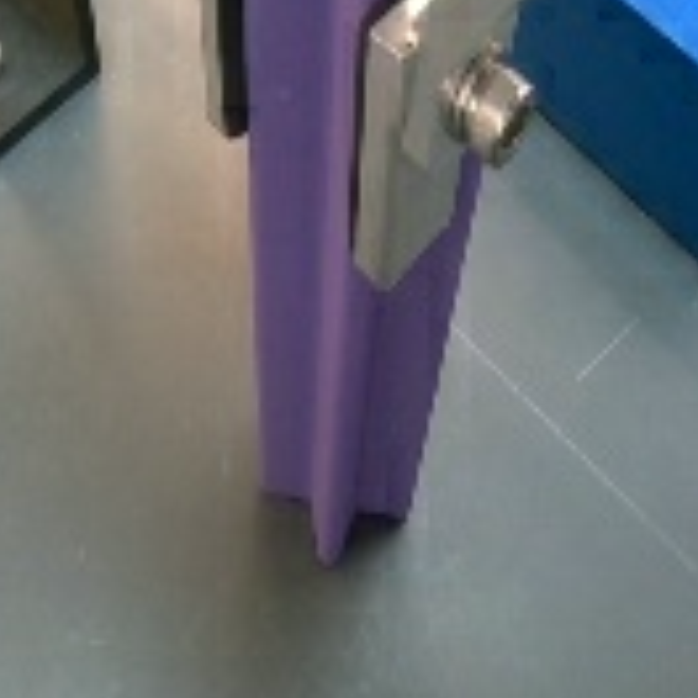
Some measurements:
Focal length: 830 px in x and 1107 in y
the spot at pixel x=198, y=663 or the spot at pixel x=293, y=129 farther away = the spot at pixel x=198, y=663
distance from camera to the spot at pixel x=208, y=616 = 220 mm
point-to-point distance the spot at pixel x=198, y=663–the spot at pixel x=224, y=467 = 43 mm
depth offset the spot at pixel x=23, y=13 relative to the spot at pixel x=224, y=467 = 54 mm
true distance the spot at pixel x=166, y=436 to the spot at pixel x=568, y=367 = 126 mm
measured distance the spot at pixel x=293, y=129 to the spot at pixel x=208, y=616 = 113 mm
the spot at pixel x=166, y=436 range from camera = 240 mm
the spot at pixel x=568, y=367 camera depth = 265 mm
